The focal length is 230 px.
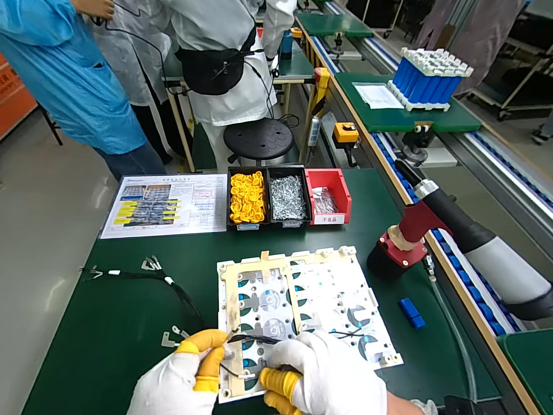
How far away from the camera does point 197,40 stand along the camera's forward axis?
837 mm

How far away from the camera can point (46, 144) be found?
5.947ft

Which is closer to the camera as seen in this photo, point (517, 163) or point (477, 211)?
point (517, 163)

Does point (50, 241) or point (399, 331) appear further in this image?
point (50, 241)

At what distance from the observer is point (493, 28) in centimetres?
111.4

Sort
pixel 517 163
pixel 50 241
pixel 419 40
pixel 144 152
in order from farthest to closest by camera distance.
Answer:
pixel 50 241 → pixel 419 40 → pixel 144 152 → pixel 517 163

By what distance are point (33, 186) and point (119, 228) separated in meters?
1.913

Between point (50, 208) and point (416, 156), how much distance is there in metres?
2.587

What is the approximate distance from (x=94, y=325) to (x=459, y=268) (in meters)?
0.793

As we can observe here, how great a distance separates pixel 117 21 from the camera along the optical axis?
1.081m

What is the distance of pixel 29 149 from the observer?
174.6 centimetres

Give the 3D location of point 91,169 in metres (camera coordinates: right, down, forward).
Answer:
(-1.636, -0.339, 2.048)

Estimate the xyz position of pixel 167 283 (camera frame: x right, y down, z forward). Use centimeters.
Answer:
(-23.0, 16.1, 49.0)

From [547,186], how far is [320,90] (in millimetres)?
943

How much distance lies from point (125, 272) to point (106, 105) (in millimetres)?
795

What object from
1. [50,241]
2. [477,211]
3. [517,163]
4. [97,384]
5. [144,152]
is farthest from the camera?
[50,241]

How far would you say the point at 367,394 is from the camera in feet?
0.808

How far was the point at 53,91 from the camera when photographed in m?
0.849

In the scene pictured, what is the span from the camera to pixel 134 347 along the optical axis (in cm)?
44.6

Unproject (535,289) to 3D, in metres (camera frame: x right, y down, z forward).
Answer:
(0.345, 0.110, 0.309)

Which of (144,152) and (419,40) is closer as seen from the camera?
(144,152)

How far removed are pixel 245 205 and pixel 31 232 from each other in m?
2.196

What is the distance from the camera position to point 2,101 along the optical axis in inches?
66.79
